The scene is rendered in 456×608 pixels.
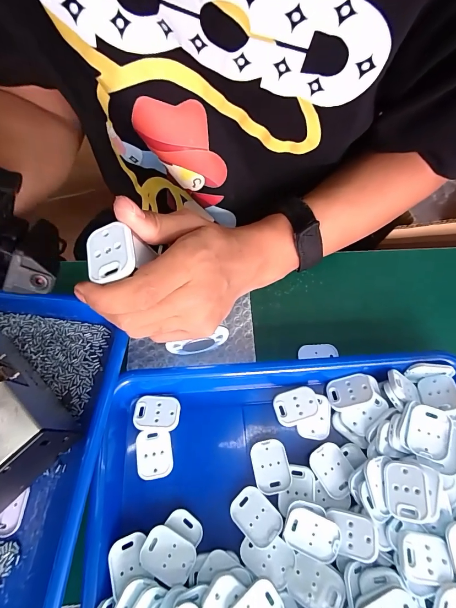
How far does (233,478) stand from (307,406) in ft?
0.290

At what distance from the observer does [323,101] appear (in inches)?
8.47

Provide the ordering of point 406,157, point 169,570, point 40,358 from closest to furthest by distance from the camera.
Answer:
point 169,570, point 406,157, point 40,358

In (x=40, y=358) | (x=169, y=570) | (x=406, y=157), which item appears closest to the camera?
(x=169, y=570)

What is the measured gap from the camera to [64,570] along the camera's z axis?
22.1 cm

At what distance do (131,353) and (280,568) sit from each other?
8.34 inches

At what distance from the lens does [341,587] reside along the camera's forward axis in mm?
229

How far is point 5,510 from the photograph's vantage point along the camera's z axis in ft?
0.823

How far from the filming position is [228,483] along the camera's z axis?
0.270 m

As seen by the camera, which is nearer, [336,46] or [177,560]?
[336,46]

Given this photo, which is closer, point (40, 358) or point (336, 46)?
point (336, 46)

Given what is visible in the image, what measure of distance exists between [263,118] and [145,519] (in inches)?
12.85

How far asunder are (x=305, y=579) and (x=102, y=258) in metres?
0.270

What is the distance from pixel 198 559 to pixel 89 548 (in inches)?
3.13

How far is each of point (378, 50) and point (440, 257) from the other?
0.289 m

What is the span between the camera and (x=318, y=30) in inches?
6.95

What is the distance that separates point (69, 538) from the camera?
0.229 metres

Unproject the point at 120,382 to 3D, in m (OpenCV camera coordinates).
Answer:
(-0.093, 0.068, 0.276)

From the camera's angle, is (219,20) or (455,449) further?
(455,449)

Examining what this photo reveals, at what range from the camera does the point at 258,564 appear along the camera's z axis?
24.0 cm

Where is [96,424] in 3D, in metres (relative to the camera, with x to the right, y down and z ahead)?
(-0.108, 0.098, 0.260)

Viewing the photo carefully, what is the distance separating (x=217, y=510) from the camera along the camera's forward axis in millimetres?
259

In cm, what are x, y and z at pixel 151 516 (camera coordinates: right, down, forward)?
(-6.1, 16.9, 25.4)
